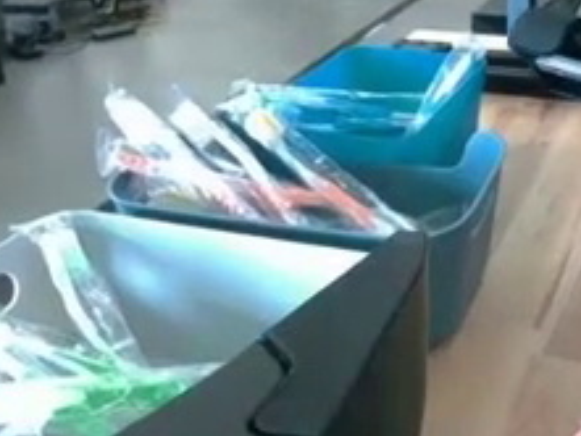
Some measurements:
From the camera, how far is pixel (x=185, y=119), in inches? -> ~20.5 in
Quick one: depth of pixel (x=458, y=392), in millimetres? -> ~420 mm
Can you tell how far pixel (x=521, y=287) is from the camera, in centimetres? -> ~49.4 cm
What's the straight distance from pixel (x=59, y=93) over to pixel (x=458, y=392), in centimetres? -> ~329.3 cm
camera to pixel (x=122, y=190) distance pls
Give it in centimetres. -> ~49.2 cm
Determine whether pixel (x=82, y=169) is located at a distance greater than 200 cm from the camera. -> yes
